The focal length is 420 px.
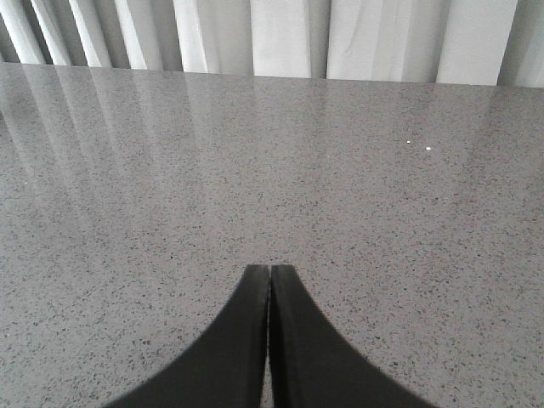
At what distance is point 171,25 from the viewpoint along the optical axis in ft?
2.498

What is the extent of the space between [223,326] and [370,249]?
351mm

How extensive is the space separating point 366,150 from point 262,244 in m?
0.216

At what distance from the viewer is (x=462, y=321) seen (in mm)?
346

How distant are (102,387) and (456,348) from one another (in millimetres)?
271

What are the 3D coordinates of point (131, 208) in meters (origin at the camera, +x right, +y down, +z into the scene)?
(-0.156, 0.017, 0.475)

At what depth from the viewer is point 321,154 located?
55.0 cm

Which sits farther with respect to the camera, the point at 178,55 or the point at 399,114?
the point at 178,55

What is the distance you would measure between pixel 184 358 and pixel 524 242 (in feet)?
1.427

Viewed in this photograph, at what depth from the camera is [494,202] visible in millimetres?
463

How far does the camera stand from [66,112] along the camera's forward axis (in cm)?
67.0

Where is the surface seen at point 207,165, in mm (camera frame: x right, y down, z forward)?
(-79, -37, 539)

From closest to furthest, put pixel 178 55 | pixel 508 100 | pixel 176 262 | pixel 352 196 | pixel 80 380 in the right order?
pixel 80 380 → pixel 176 262 → pixel 352 196 → pixel 508 100 → pixel 178 55

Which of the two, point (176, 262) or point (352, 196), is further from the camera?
point (352, 196)

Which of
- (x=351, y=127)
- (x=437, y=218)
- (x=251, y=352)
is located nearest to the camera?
(x=251, y=352)

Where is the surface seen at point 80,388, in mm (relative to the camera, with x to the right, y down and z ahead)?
(-141, 145, 315)

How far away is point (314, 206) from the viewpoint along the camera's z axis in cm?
46.9

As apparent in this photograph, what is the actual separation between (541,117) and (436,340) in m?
0.436

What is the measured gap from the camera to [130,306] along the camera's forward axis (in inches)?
14.59

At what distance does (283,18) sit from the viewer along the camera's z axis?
0.694 m

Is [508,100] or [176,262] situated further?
[508,100]

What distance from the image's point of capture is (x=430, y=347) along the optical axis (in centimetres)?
32.9

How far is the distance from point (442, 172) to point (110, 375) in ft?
1.356
